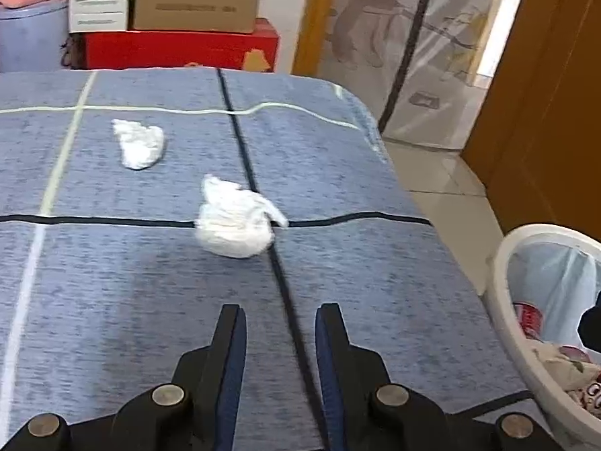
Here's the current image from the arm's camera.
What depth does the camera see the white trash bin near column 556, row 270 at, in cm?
36.4 cm

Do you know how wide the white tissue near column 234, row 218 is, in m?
0.047 m

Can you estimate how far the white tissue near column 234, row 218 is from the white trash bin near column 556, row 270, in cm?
34.2 cm

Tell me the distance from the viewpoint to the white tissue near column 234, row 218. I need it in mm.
246 mm

